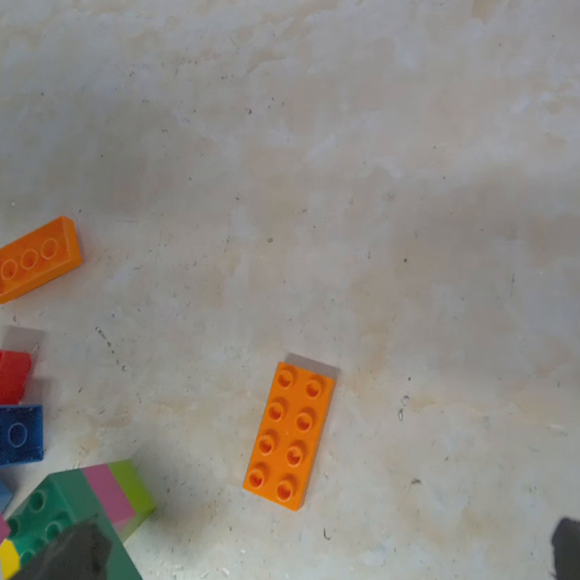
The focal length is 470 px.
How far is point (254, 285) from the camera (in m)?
0.273
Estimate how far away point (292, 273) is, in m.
0.269
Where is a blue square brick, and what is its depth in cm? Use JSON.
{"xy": [5, 427], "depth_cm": 26.7}
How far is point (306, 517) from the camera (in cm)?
23.9
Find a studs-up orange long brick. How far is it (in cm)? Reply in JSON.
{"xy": [303, 389], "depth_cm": 24.3}
